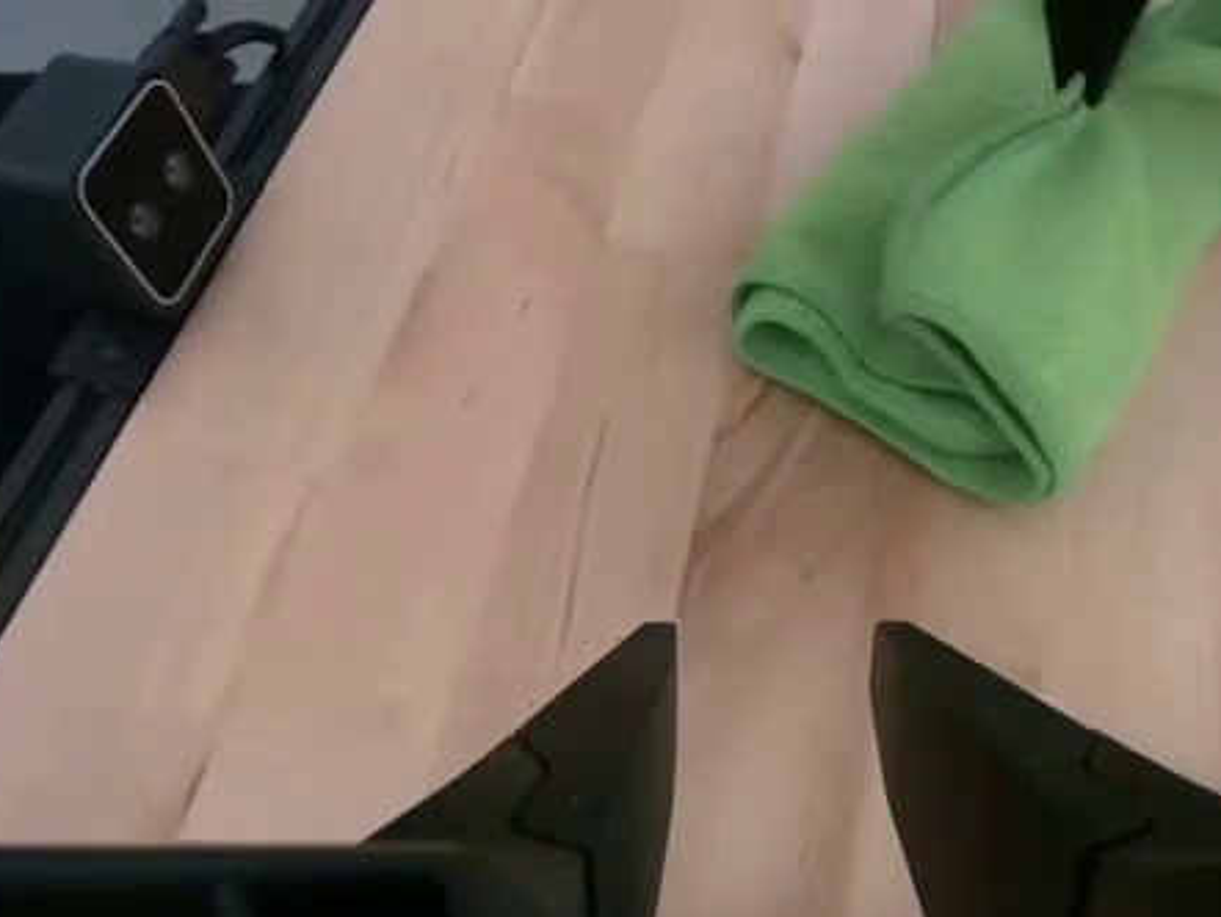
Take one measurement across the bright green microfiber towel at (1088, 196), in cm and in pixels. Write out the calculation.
True size ≈ 9.7 cm
Endpoints: (921, 80), (1191, 267)
Apparent size = √((1191 − 921)² + (267 − 80)²) = 328 px
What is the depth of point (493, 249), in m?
0.27
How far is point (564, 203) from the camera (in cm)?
27.7
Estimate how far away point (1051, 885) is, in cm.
6.6
